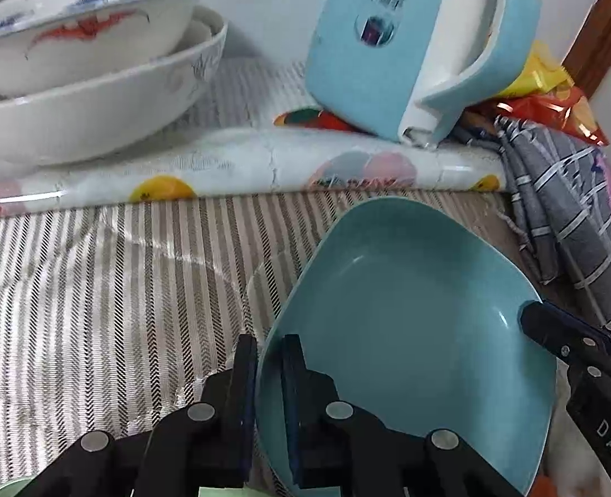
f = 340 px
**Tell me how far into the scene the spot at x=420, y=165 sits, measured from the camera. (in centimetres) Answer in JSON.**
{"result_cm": 22.5}

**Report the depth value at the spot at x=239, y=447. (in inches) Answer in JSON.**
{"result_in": 2.6}

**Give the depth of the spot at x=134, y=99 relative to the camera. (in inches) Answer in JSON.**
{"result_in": 5.3}

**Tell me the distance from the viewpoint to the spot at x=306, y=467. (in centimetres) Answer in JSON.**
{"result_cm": 6.3}

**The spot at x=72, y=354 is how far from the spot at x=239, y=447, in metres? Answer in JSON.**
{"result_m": 0.112}

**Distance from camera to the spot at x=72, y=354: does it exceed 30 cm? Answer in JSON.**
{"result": false}

